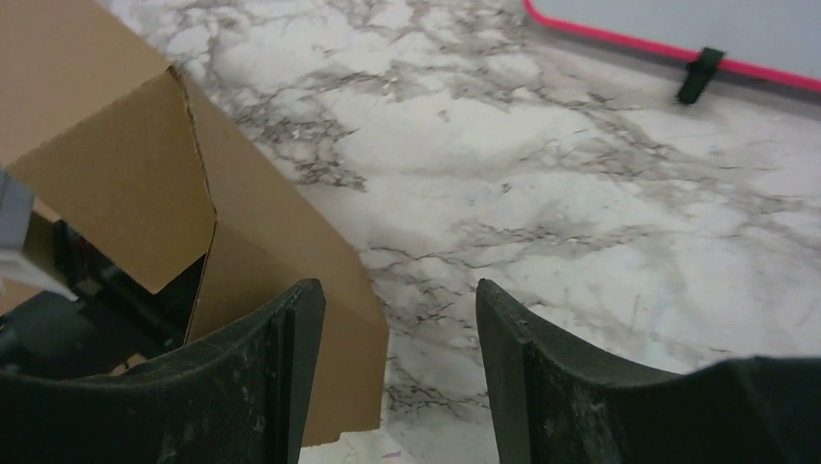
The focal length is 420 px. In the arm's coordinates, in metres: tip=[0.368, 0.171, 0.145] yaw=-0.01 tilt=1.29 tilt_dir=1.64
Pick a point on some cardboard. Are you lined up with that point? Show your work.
Cardboard: pixel (140, 166)
Where the gripper would land if lowered straight down: (457, 343)
Error right in the picture ~ -0.079 m
Error up in the picture ~ 0.037 m
Picture right, in the arm's axes = (cos(yaw), sin(yaw)) = (cos(-0.01), sin(-0.01)) = (1.000, -0.010)
Picture up, in the arm's axes = (-sin(yaw), cos(yaw)) = (0.010, 1.000)
Move = error right * picture right + error up * picture up = -0.079 * (1.000, -0.010) + 0.037 * (0.010, 1.000) = (-0.079, 0.038) m
Target = tip + move = (0.368, 0.171) + (-0.079, 0.038) = (0.289, 0.209) m
Distance to move = sqrt((-0.079)**2 + 0.038**2) = 0.088 m
Lined up (within 0.02 m)? 0.088 >= 0.02, so no
